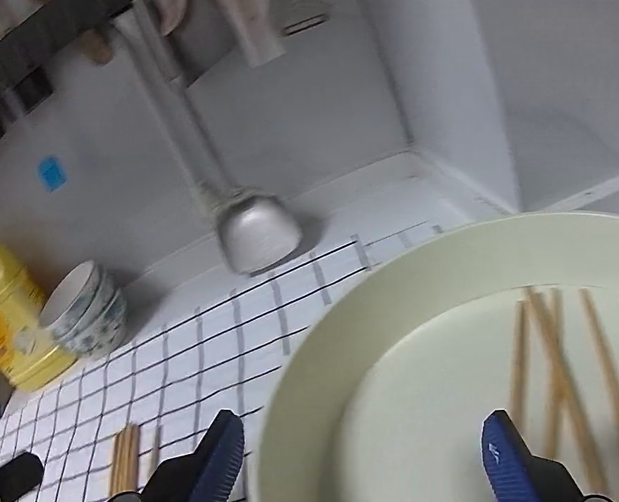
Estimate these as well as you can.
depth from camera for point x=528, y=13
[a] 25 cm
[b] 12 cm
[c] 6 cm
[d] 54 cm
a
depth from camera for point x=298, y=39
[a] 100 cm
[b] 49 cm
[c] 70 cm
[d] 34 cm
b
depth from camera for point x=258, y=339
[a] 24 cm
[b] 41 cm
b
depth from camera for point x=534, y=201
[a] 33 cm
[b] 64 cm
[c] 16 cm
a
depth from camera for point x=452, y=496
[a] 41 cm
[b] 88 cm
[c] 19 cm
c
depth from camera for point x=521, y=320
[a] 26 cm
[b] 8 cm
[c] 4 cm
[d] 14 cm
a
